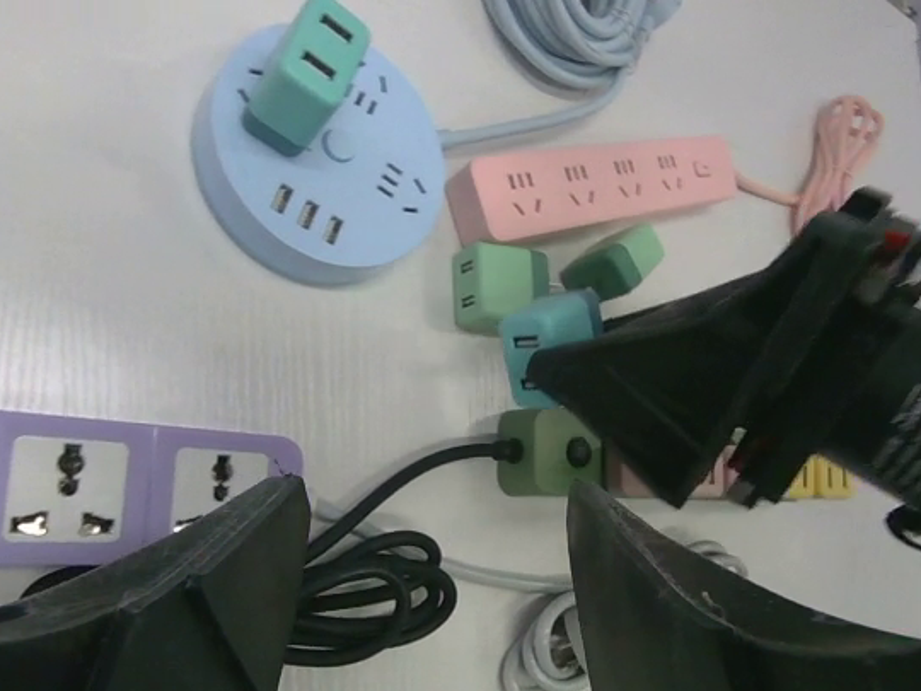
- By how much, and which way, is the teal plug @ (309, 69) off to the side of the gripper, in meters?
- Left by 0.049 m.
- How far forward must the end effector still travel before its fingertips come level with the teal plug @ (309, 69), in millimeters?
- 157 mm.
